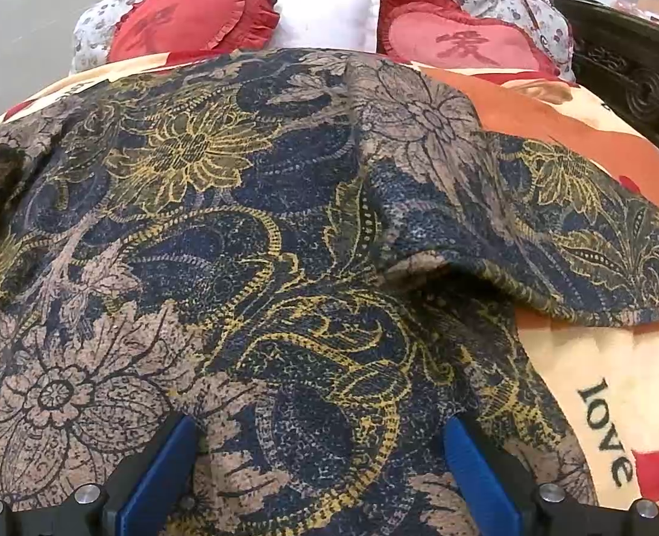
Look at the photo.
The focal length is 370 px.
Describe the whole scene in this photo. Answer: A dark navy garment with yellow and dusty pink floral patterns is spread out over a bed with cream, orange and red bedding. Red, pink, white and patterned pillows sit at the far end, near a dark carved wooden piece on the right. Two black and blue gripper fingers reach in from the bottom edge.
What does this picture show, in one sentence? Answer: A gripper is positioned over a dark floral-patterned garment laid out on a colorful bed with pillows behind it.
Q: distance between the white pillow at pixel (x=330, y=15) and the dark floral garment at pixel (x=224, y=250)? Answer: about 706 millimetres
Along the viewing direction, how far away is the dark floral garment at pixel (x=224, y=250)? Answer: about 155 millimetres
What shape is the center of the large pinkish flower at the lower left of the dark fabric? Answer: Round
